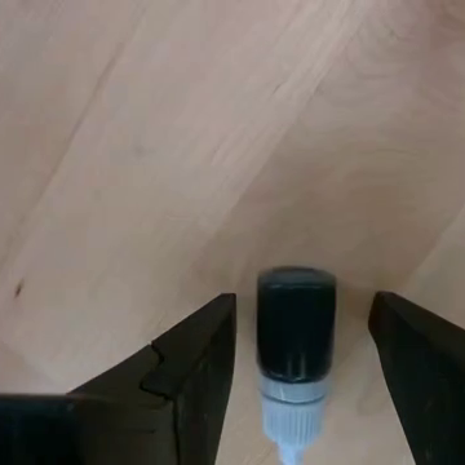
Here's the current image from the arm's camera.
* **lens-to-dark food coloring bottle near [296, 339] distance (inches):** 3.7
